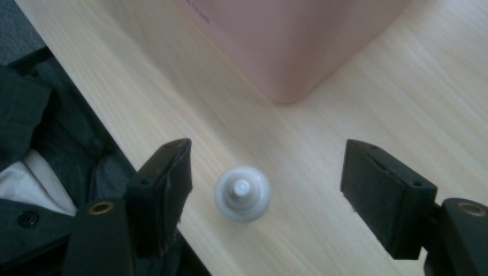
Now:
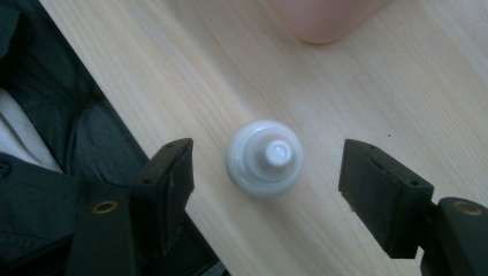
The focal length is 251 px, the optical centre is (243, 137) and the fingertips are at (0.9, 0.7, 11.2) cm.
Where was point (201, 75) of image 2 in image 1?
[197, 133]
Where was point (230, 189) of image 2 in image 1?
[223, 222]
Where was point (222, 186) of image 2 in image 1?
[217, 220]
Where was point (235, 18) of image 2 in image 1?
[221, 88]
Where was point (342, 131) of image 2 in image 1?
[311, 169]
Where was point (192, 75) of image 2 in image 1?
[190, 133]
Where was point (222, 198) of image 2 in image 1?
[217, 230]
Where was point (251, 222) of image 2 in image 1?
[241, 249]
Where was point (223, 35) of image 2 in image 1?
[213, 101]
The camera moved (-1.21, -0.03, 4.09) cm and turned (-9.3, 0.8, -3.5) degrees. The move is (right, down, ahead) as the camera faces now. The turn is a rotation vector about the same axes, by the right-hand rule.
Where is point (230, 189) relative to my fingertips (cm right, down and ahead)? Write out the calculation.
Match in image 1: (223, 222)
Lens distortion: small
Corrected for the turn = (223, 222) rotated by (9.3, -0.8, 3.5) degrees = (217, 177)
Shift in x = 217 - 230 = -13 px
Pixels from centre = 217 - 243 = -26 px
Depth = (focal length * move right - pixels from centre * move ahead) / shift = (251 * (-1.21) - (-26) * 4.09) / (-13) = (-303.71 - (-106.34)) / (-13) = -197.37 / (-13) = 15.2 cm
Right of the camera = (x - centre x) * depth / focal length = (230 - 243) * 15.2 / 251 = -0.8 cm
Down from the camera = (y - centre y) * depth / focal length = (189 - 137) * 15.2 / 251 = 3.1 cm
Offset = (right, down, depth) - fingertips = (-0.8, 3.1, 15.2) - (0.9, 0.7, 11.2) = (-1.7, 2.4, 4.0) cm
Between the fingers? no
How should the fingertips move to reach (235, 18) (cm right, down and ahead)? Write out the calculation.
Match in image 1: (221, 88)
Lens distortion: small
Corrected for the turn = (221, 88) rotated by (9.3, -0.8, 3.5) degrees = (221, 42)
Shift in y = 42 - 18 = 24 px
Pixels from centre = 42 - 137 = -95 px
Depth = (focal length * move down - pixels from centre * move ahead) / shift = (251 * (-0.03) - (-95) * 4.09) / 24 = (-7.53 - (-388.55)) / 24 = 381.02 / 24 = 15.9 cm
Right of the camera = (x - centre x) * depth / focal length = (235 - 243) * 15.9 / 251 = -0.5 cm
Down from the camera = (y - centre y) * depth / focal length = (18 - 137) * 15.9 / 251 = -7.5 cm
Offset = (right, down, depth) - fingertips = (-0.5, -7.5, 15.9) - (0.9, 0.7, 11.2) = (-1.4, -8.2, 4.7) cm
Between the fingers? no
